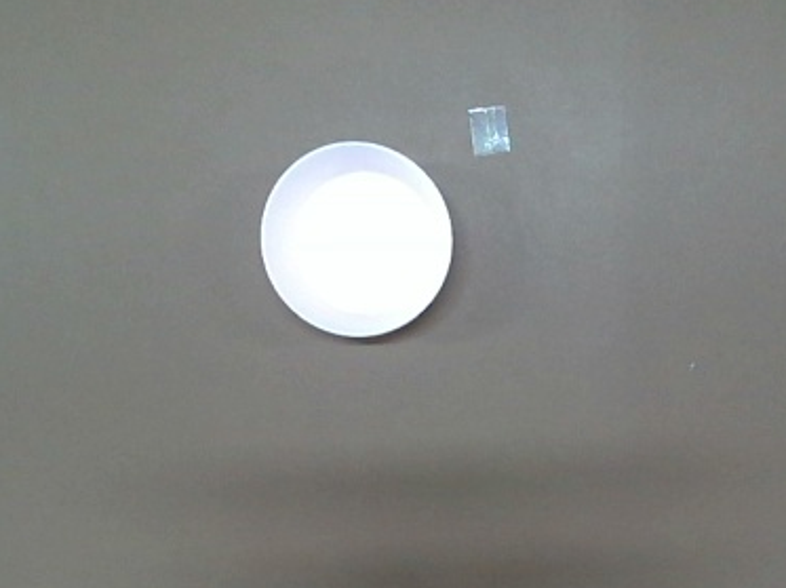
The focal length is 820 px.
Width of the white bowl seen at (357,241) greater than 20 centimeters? No.
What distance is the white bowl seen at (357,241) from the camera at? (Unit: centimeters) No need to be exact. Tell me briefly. The camera is 54 centimeters from the white bowl seen at (357,241).
